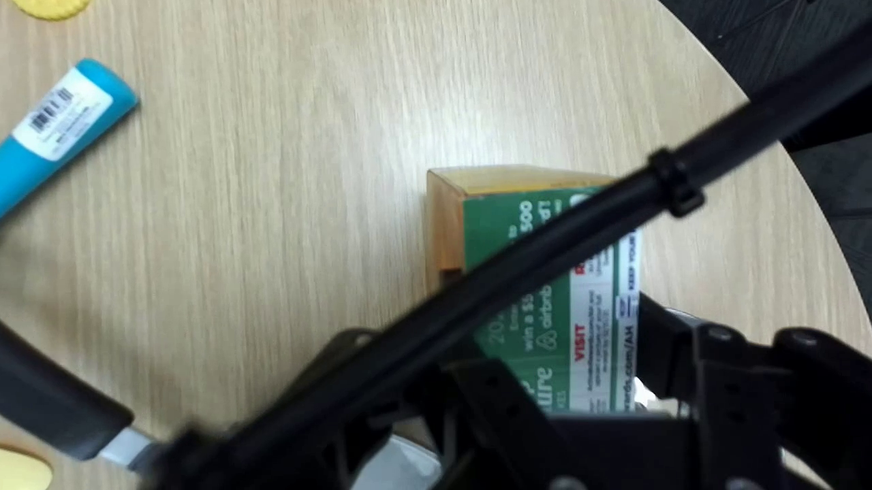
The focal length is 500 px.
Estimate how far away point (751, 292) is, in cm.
29.7
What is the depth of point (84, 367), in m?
0.28
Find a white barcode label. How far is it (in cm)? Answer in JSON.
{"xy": [56, 124], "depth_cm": 24.7}
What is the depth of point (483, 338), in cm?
13.9
